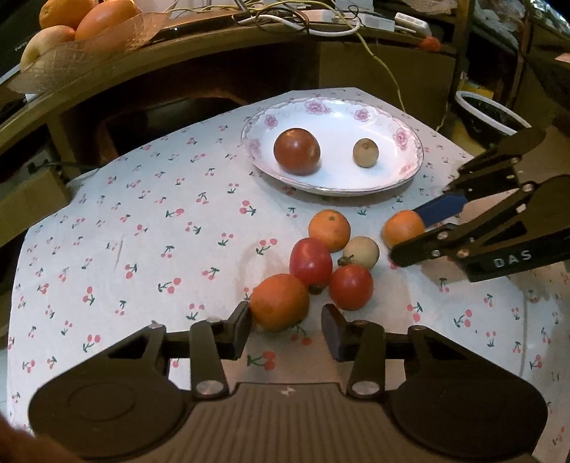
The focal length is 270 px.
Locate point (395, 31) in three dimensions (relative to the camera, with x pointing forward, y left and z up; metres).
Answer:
(0.465, -0.278, 0.552)

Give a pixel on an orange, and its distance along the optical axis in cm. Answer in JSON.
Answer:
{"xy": [279, 302], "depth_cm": 14.2}

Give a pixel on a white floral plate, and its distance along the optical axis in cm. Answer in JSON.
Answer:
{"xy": [410, 167], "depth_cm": 21.6}

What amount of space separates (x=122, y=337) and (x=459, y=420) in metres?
0.190

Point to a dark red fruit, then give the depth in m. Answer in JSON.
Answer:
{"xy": [296, 151], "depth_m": 0.213}

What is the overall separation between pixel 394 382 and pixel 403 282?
0.072 m

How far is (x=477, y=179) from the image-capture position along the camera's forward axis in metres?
0.148

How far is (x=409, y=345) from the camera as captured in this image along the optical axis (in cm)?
8.8

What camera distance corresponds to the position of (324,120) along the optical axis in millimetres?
294

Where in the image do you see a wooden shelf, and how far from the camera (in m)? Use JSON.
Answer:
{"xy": [177, 60], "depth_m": 0.249}

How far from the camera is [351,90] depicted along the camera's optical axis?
1.278 feet

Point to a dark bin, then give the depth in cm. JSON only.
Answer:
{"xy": [488, 117], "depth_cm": 40.7}

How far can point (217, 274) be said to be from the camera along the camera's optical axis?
0.606 feet

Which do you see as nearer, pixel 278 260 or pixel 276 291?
pixel 276 291

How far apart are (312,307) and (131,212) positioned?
19.2 centimetres

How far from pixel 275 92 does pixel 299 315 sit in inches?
17.24

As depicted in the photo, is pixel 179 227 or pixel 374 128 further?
pixel 374 128

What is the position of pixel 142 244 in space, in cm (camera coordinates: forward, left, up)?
(20.1, 12.2, 0.2)

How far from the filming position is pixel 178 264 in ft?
0.621

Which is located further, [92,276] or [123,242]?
[123,242]

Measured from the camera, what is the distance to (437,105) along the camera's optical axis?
1.735 ft

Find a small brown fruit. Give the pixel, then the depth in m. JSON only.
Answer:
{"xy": [365, 152], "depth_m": 0.232}

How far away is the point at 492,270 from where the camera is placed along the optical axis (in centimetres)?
10.0
